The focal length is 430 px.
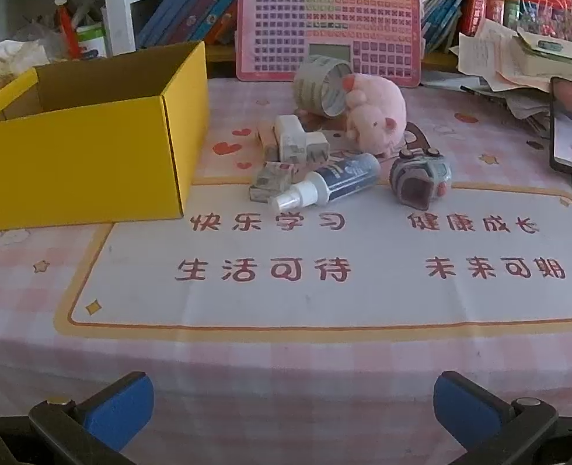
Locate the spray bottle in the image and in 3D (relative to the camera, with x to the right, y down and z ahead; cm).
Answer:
[326, 180], at (3.6, -4.7, 39.2)

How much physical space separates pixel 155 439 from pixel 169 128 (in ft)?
0.841

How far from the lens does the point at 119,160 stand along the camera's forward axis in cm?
35.4

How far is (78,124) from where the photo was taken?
328mm

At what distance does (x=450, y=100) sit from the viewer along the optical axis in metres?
0.666

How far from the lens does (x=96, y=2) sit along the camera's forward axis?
0.789 metres

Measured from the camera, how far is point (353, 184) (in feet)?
1.331

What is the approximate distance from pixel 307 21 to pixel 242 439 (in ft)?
2.138

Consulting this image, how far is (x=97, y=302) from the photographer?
30.9cm

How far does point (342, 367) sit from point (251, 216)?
0.177m

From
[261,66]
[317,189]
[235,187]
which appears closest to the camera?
[317,189]

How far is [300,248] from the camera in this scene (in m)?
0.360

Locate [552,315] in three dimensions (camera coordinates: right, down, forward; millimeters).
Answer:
(210, 61, 294)

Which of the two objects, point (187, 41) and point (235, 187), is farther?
point (187, 41)

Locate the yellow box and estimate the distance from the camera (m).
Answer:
(84, 156), 0.347 m

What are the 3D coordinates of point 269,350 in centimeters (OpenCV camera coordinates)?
(-1.1, 7.6, 27.6)

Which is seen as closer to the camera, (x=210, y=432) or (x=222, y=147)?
(x=210, y=432)

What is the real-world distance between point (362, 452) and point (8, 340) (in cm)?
29.0

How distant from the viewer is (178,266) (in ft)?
1.123
